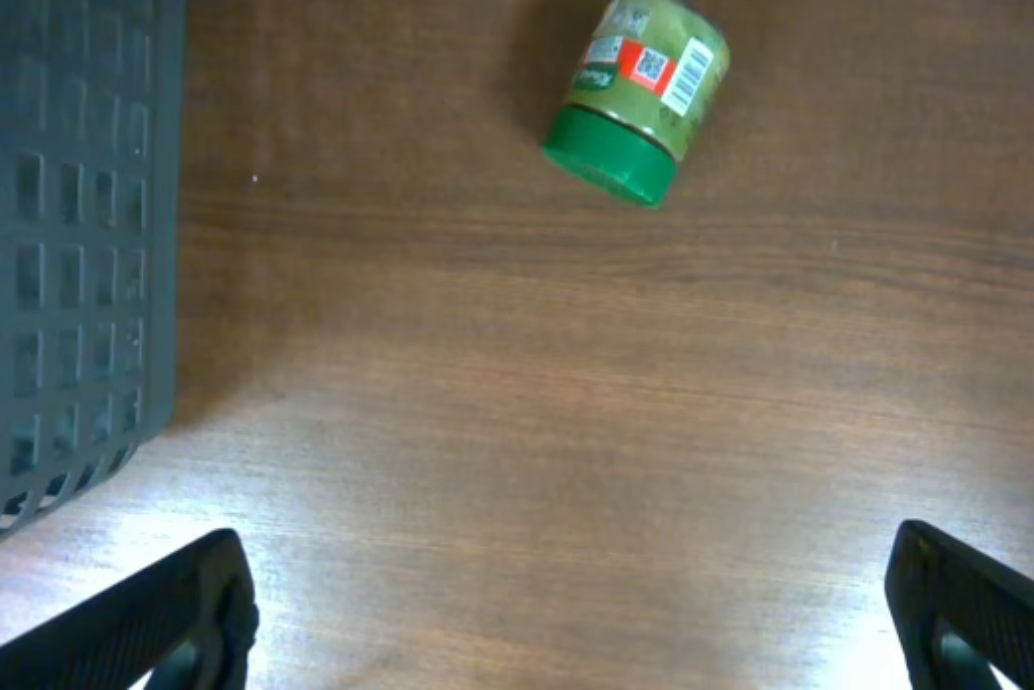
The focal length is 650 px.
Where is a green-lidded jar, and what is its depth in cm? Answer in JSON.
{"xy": [636, 94], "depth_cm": 29.4}
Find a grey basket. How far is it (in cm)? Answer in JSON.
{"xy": [34, 272], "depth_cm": 26.6}
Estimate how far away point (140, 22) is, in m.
0.327
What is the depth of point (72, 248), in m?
0.288
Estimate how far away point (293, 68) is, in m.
0.373
